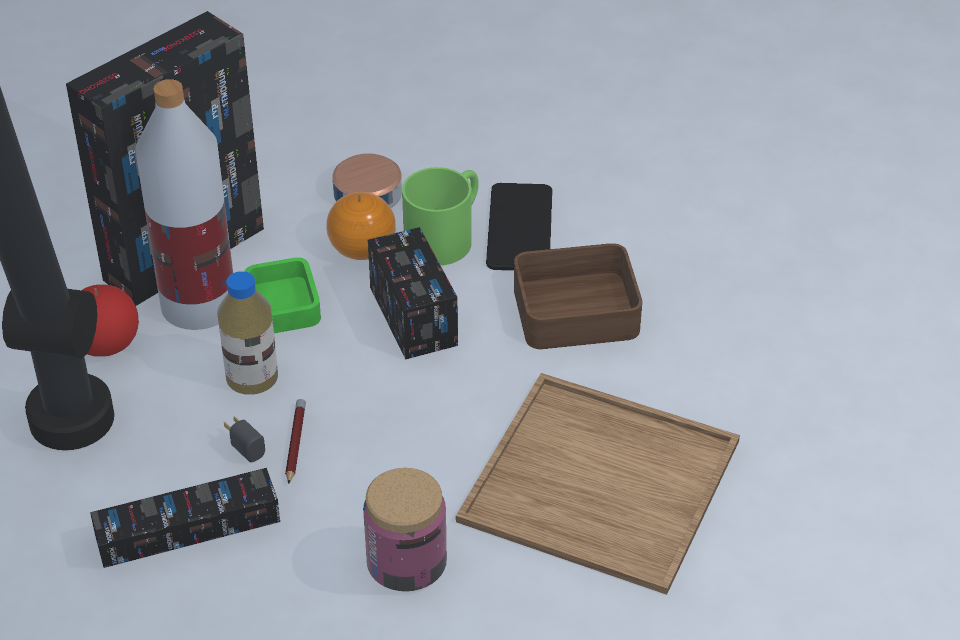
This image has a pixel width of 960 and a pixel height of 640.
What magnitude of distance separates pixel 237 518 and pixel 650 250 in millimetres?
633

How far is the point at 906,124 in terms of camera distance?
95.54 inches

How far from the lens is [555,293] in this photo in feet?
7.177

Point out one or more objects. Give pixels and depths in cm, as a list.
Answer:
- tray (600, 482): 197.4 cm

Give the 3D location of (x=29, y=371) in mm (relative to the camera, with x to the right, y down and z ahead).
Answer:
(-506, 58, 2098)

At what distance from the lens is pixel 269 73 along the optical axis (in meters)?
2.508

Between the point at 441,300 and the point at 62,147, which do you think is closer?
the point at 441,300

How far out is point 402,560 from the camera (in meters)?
1.832

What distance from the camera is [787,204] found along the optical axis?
231.0cm

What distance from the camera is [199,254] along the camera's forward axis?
6.798ft

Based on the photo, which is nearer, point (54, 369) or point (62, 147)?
point (54, 369)

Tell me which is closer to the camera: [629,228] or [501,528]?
[501,528]

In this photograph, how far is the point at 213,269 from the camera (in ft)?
6.882

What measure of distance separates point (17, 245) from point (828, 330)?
3.014ft

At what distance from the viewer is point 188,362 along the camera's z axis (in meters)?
2.109

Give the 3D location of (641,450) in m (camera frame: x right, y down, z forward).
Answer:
(0.174, 0.140, 2.007)

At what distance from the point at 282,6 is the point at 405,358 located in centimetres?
73.1

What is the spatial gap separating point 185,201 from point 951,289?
896 millimetres
